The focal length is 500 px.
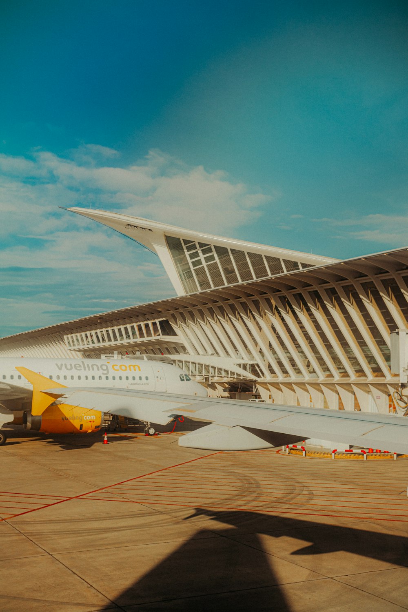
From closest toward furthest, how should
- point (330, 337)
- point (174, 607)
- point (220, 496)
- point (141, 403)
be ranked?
1. point (174, 607)
2. point (141, 403)
3. point (220, 496)
4. point (330, 337)

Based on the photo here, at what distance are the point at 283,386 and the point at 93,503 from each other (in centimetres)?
3071

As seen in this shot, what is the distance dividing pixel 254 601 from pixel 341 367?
100 ft

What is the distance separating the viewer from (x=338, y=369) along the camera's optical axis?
36250 mm

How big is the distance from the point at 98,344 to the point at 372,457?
5277cm

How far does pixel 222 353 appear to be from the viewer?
157ft

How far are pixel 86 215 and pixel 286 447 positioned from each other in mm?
49767

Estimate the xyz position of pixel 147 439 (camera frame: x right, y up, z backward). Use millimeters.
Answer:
(-2881, -6793, -25328)

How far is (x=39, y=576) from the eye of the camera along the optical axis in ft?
25.3

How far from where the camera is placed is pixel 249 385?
44.9m

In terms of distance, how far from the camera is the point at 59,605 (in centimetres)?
676

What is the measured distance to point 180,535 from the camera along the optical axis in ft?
32.3

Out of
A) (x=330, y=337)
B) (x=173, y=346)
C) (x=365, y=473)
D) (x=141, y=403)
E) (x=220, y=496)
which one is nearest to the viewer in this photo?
(x=141, y=403)

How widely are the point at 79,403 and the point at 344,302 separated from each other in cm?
2556

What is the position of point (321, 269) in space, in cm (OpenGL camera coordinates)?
(750, 230, -3166)

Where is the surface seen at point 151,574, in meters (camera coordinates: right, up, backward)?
(-0.83, -4.27, -7.90)

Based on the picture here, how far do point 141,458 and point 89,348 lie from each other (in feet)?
177

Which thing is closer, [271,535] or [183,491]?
[271,535]

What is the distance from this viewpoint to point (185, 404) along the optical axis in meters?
8.38

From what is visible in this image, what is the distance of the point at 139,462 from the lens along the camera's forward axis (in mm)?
18094

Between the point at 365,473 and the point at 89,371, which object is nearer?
the point at 365,473

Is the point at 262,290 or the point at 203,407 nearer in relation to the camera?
the point at 203,407

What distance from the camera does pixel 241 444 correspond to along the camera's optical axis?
6.66m
